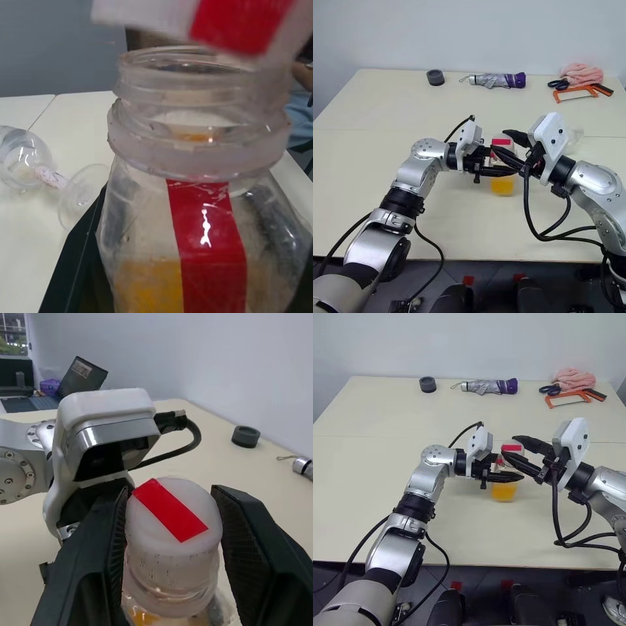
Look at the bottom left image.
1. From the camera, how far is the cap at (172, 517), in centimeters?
About 8.8 cm
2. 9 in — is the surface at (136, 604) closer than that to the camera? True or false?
True
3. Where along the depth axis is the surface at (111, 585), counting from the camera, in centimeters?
About 6.1 cm
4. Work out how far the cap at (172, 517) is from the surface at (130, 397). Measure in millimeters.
About 67 mm
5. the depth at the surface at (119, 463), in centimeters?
About 14.6 cm
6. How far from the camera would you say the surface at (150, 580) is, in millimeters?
About 88 mm
